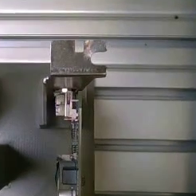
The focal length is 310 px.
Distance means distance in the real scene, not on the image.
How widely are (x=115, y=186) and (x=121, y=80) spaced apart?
80mm

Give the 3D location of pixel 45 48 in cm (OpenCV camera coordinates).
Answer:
(-4.0, -3.7, 24.3)

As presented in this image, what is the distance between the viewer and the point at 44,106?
0.630 ft

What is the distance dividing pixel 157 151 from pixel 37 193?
0.309 feet

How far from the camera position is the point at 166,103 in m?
0.248

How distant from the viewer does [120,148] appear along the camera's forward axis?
239 millimetres

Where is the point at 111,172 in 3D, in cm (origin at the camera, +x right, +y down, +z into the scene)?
(1.0, 5.6, 23.5)

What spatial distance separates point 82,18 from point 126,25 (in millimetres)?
34

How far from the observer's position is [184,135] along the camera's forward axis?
246mm

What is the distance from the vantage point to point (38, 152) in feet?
0.734

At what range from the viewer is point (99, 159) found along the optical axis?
0.772ft

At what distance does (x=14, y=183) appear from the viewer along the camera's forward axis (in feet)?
0.713

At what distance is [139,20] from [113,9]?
0.022 meters

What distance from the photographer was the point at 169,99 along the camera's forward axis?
249 millimetres

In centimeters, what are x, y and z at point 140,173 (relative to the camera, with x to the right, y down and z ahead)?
(3.1, 5.6, 23.8)

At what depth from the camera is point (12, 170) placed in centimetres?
21.9

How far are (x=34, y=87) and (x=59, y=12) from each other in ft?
0.204

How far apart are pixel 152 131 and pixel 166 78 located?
0.042 m
